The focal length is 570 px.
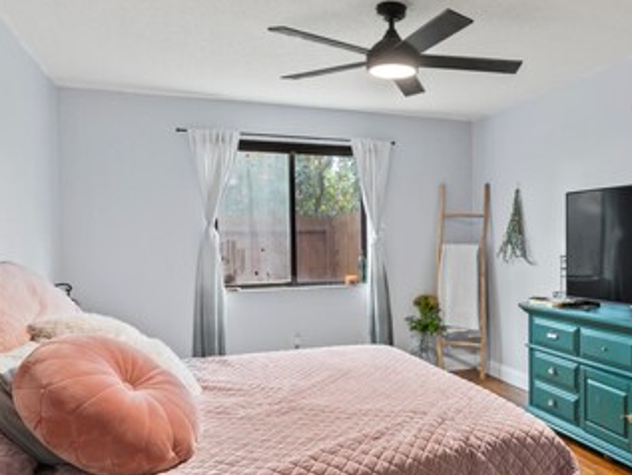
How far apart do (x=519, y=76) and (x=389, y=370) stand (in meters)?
2.41

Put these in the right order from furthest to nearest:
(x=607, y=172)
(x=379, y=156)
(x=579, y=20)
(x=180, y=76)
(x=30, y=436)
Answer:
(x=379, y=156), (x=180, y=76), (x=607, y=172), (x=579, y=20), (x=30, y=436)

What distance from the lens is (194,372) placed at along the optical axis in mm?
3043

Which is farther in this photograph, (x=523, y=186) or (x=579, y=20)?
(x=523, y=186)

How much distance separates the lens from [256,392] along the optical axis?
8.62 feet

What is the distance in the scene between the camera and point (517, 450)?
1.89 meters

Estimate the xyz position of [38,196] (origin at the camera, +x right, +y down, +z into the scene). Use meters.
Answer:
(-1.68, -0.25, 4.07)

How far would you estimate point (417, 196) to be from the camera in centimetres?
535

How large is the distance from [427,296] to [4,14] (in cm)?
365

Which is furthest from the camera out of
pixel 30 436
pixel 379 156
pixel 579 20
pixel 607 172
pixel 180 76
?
pixel 379 156

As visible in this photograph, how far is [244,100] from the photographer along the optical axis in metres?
5.01

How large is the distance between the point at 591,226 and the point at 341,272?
2.44 m

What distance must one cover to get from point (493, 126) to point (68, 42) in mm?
3336

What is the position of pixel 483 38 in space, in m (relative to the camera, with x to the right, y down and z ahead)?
(0.98, -1.14, 3.21)

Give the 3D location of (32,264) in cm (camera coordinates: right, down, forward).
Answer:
(-164, 17, 389)

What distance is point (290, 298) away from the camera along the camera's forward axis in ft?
16.9

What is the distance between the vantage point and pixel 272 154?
518 cm

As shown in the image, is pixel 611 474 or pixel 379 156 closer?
pixel 611 474

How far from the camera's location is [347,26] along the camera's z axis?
3.17m

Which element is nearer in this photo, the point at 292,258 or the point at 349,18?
the point at 349,18

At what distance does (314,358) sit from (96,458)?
5.33 ft

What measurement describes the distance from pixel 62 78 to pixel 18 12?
1310mm

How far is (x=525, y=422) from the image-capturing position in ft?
6.54
